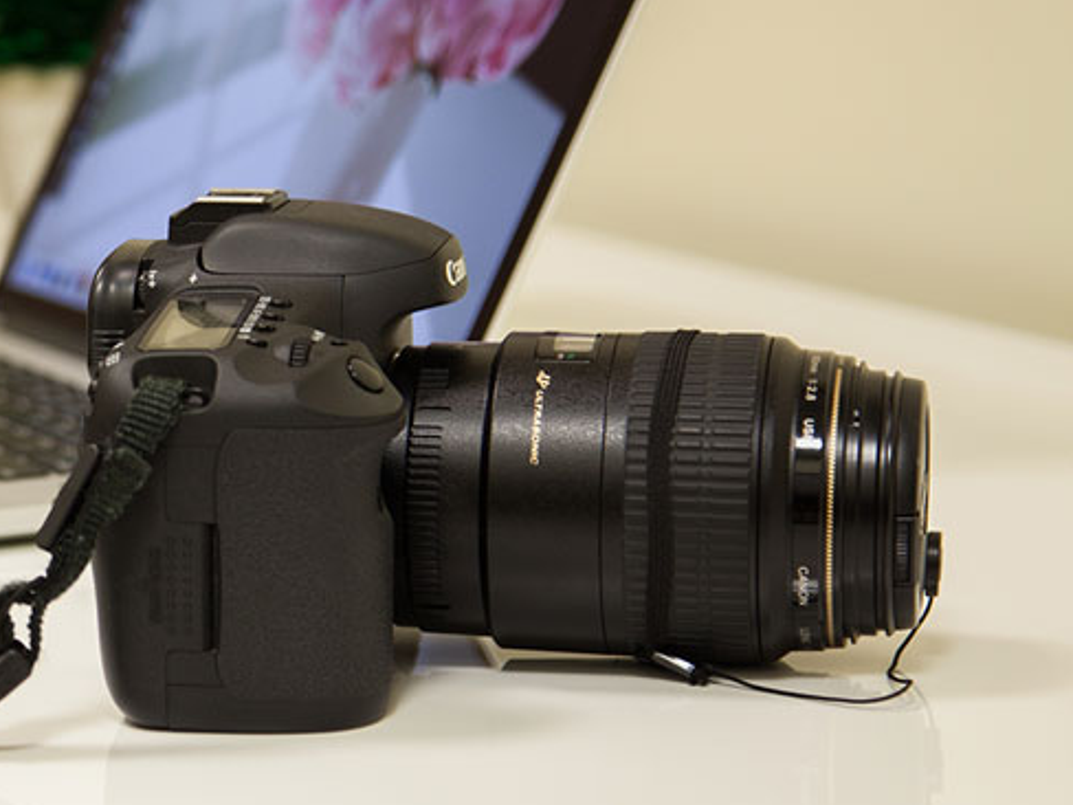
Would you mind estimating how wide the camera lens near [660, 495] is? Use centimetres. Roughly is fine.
7 centimetres.
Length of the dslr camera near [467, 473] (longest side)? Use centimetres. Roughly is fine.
20 centimetres.
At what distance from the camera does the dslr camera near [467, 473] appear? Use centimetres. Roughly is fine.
88 centimetres.
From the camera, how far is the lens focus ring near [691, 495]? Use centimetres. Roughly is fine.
86 centimetres.
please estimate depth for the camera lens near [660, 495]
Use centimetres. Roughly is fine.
86 centimetres.
